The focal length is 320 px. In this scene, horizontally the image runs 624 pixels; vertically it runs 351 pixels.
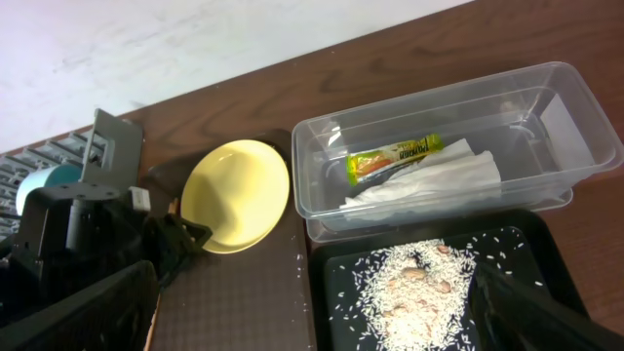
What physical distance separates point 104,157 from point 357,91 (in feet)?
1.444

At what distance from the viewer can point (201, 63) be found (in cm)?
58.5

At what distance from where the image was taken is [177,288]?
470 millimetres

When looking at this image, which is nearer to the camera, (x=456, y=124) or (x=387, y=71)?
(x=456, y=124)

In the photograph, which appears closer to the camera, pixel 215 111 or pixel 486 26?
pixel 486 26

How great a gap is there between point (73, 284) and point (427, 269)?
1.222ft

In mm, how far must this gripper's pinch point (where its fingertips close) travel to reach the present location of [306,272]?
339

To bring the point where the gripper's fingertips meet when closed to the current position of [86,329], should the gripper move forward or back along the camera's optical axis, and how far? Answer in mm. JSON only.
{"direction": "back", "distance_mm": 27}

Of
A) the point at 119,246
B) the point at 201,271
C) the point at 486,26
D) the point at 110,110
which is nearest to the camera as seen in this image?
the point at 119,246

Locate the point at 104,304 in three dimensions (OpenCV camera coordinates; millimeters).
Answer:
(-47, 30, 73)

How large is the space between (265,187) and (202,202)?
0.112 meters

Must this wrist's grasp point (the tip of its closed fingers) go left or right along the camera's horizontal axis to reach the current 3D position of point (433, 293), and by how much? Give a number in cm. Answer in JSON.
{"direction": "right", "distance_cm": 14.5}

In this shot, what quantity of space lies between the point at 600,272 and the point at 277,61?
0.556 metres

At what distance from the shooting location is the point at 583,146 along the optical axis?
1.085 ft

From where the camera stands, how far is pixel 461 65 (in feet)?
1.596

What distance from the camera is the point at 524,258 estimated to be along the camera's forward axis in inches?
14.04

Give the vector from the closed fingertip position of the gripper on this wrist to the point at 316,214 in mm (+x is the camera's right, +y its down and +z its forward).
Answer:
(9, 12, 278)

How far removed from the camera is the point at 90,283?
30.4 centimetres

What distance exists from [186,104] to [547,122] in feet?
1.955

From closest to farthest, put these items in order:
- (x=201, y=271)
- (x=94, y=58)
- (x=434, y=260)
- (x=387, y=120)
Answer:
(x=434, y=260) < (x=387, y=120) < (x=201, y=271) < (x=94, y=58)

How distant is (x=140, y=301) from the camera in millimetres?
88

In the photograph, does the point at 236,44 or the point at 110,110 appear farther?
the point at 110,110

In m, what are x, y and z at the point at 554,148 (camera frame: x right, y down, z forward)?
(0.300, -0.031, 0.383)

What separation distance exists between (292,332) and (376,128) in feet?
0.936

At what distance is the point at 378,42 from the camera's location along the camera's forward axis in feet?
1.814

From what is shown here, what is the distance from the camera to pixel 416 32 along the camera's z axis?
0.538m

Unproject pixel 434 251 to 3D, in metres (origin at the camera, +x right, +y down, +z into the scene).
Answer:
(0.154, 0.095, 0.388)
